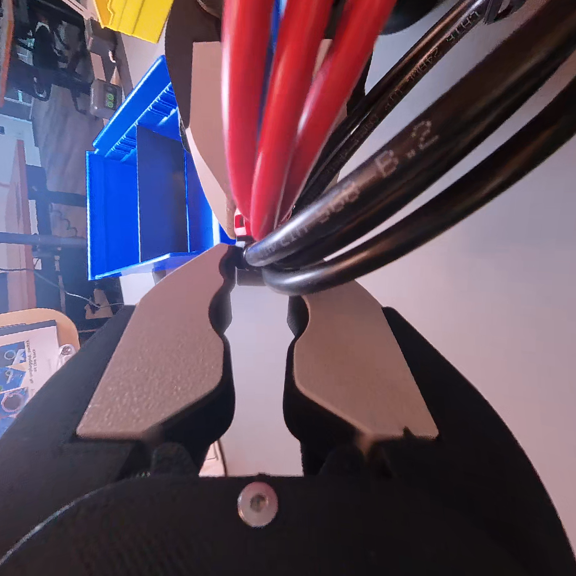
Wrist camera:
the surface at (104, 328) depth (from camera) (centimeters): 8.3
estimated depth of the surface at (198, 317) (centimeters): 8.9
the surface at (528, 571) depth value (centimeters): 5.2
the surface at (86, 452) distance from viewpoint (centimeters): 5.9
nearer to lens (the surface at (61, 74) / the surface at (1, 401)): surface at (1, 401)
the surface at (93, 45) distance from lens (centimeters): 77.0
